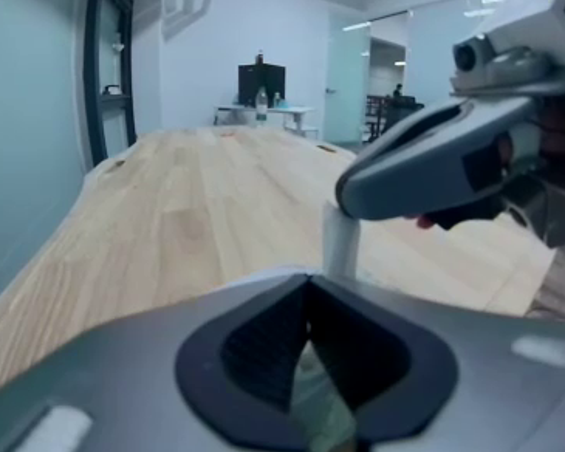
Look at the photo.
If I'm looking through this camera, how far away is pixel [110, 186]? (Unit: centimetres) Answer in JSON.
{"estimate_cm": 47.0}
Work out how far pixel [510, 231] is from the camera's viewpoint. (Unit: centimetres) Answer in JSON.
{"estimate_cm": 30.6}
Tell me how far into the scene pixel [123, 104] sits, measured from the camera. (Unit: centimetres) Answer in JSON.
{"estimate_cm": 169.0}
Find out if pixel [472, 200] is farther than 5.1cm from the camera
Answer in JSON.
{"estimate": true}
